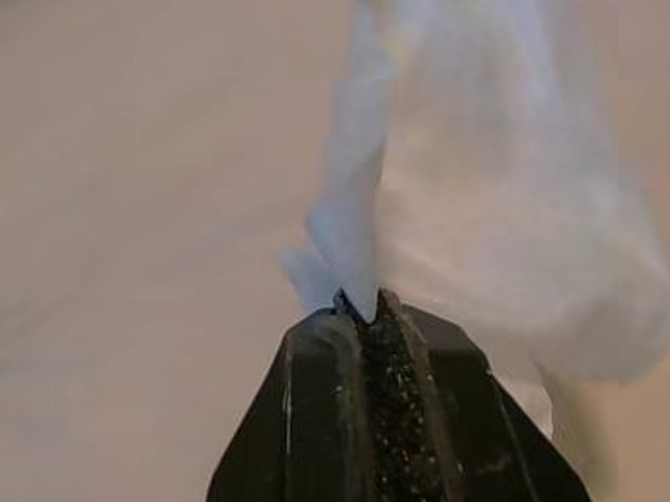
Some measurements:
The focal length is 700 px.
Please compute the straight-line distance between the surface at x=31, y=394 and the surface at x=373, y=339. [centimeters]
25.7 centimeters
Report the depth value at the surface at x=306, y=447. [centimeters]
6.6 centimeters
Measure the straight-line distance from the surface at x=42, y=260 to the surface at x=366, y=382. [centimeters]
35.1 centimeters
